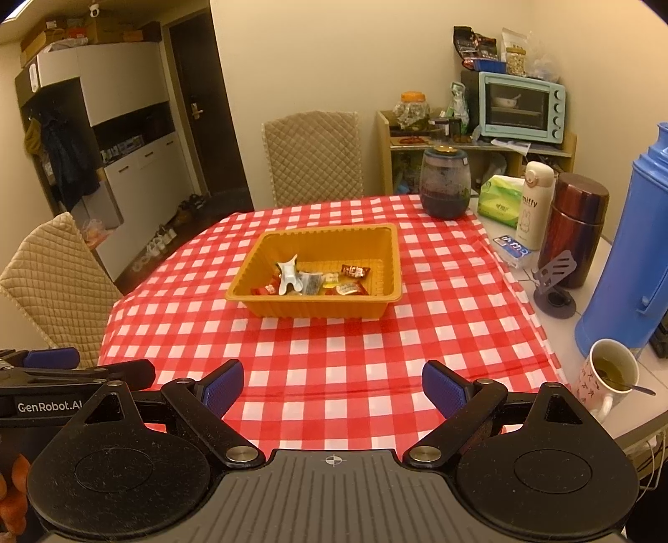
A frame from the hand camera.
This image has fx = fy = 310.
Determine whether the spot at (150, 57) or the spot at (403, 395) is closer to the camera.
Depth-wise, of the spot at (150, 57) and the spot at (403, 395), the nearer is the spot at (403, 395).

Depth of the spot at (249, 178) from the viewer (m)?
In this image, the depth of the spot at (249, 178) is roughly 1.61 metres.

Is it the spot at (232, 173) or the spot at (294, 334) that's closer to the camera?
Between the spot at (294, 334) and the spot at (232, 173), the nearer to the camera turns out to be the spot at (294, 334).

